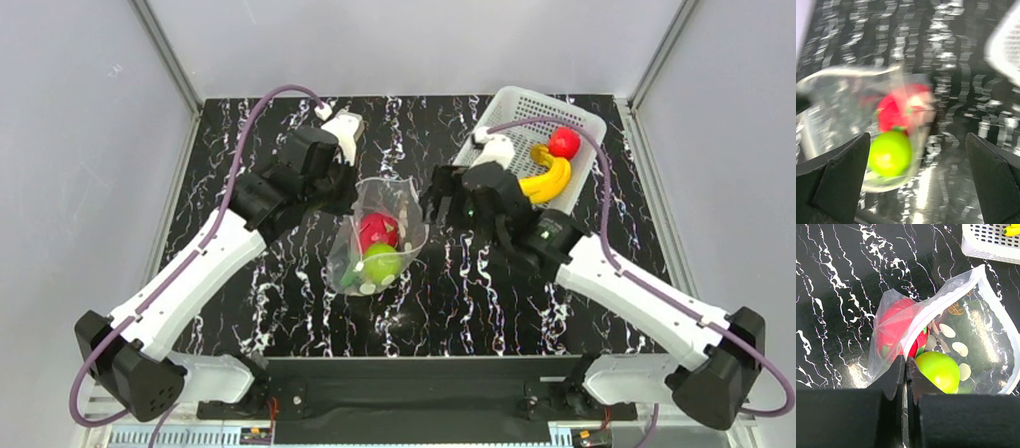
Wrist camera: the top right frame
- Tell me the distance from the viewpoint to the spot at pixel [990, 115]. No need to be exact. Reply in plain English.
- The distance from the camera to the spot at pixel [990, 115] is 35cm.
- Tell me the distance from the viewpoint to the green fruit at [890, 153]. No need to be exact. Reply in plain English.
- The distance from the camera to the green fruit at [890, 153] is 30cm.
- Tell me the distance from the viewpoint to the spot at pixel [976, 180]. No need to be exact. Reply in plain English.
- The distance from the camera to the spot at pixel [976, 180] is 12cm.
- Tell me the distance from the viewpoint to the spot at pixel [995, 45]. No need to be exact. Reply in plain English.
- The distance from the camera to the spot at pixel [995, 45] is 27cm.
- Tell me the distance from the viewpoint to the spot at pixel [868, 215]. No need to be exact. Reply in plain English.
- The distance from the camera to the spot at pixel [868, 215] is 43cm.
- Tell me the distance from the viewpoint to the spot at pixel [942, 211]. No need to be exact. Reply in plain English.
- The distance from the camera to the spot at pixel [942, 211] is 36cm.
